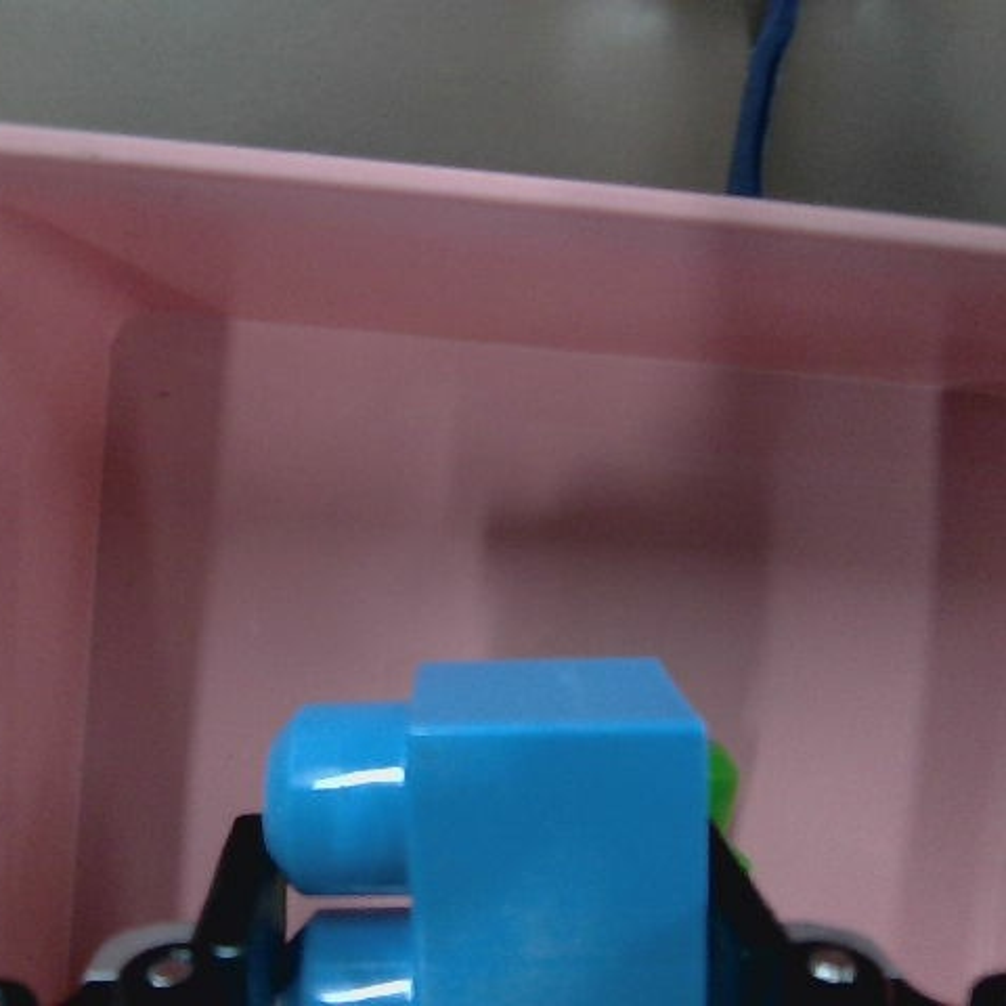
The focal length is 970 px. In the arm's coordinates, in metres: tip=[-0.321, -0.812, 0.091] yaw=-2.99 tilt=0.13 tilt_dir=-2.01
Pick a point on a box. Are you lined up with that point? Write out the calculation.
Box: at (229, 439)
Spot straight below the gripper: (485, 855)
Error right in the picture ≈ -0.050 m
Error up in the picture ≈ 0.075 m
Picture right, in the arm's axes = (cos(yaw), sin(yaw)) = (cos(-2.99), sin(-2.99)) = (-0.989, -0.151)
Picture up, in the arm's axes = (-sin(yaw), cos(yaw)) = (0.151, -0.989)
Move = error right × picture right + error up × picture up = -0.050 × (-0.989, -0.151) + 0.075 × (0.151, -0.989) = (0.061, -0.067) m
Goal = tip + move = (-0.321, -0.812) + (0.061, -0.067) = (-0.260, -0.879) m
Distance to move = √(0.061² + (-0.067)²) = 0.091 m
Lined up (within 0.02 m)? 0.091 ≥ 0.02, so no
